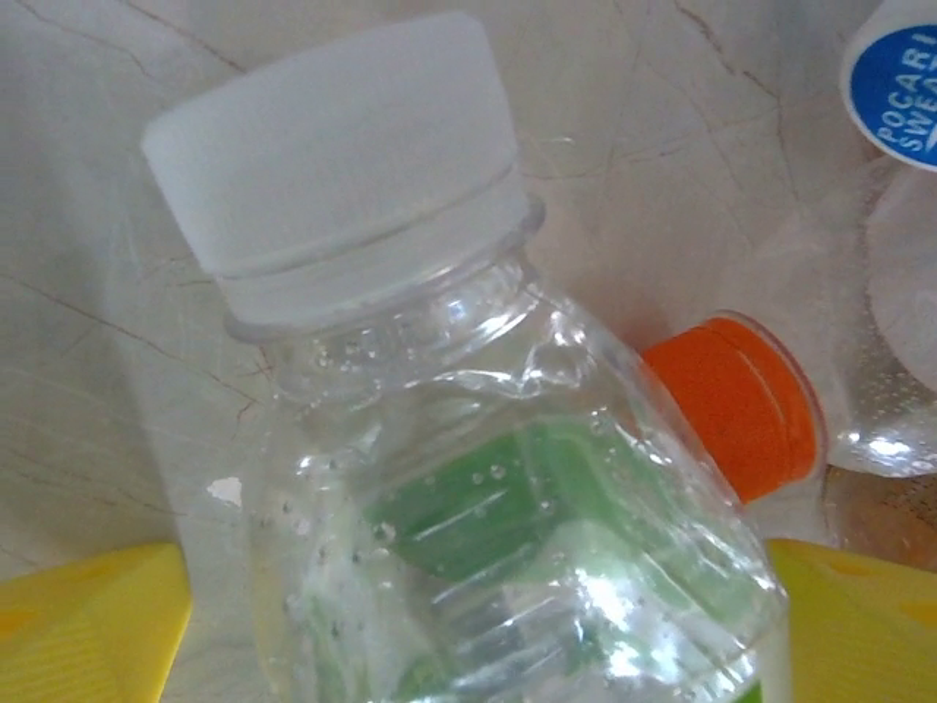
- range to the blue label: 8.4 centimeters
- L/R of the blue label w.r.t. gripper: right
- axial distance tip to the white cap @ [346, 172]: 1.1 centimeters
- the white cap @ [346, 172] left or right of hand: left
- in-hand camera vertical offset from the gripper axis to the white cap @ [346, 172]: 6.1 centimeters up
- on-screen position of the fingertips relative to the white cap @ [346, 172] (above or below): below
